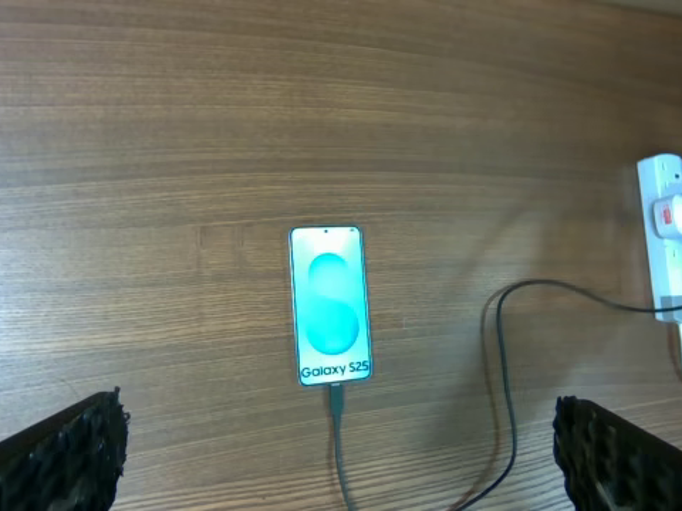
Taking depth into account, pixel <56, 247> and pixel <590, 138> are 59 centimetres apart.
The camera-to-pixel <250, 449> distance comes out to 40 centimetres.
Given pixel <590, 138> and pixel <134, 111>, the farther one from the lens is pixel <590, 138>.
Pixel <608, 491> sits 8 centimetres from the camera.
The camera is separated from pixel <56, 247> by 38 centimetres.
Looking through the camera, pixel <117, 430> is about 9 centimetres away.
